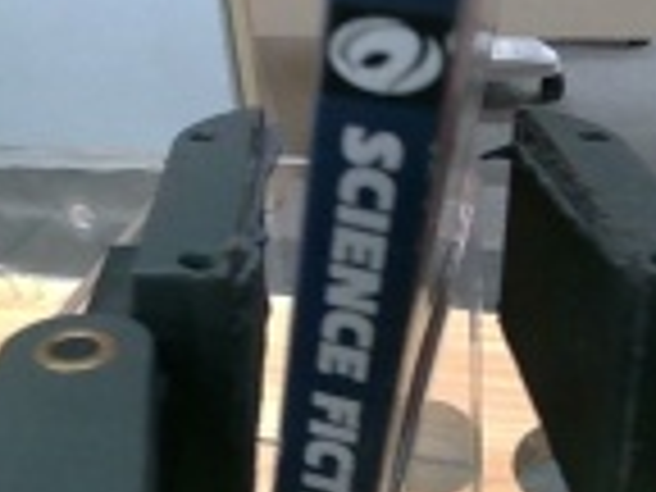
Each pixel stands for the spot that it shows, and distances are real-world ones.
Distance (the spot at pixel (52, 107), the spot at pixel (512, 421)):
1.492m
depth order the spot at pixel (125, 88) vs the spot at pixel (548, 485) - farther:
The spot at pixel (125, 88)
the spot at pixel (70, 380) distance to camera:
0.070m
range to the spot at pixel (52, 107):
1.725m
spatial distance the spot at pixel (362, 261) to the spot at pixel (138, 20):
1.600m
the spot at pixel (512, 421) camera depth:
0.377m
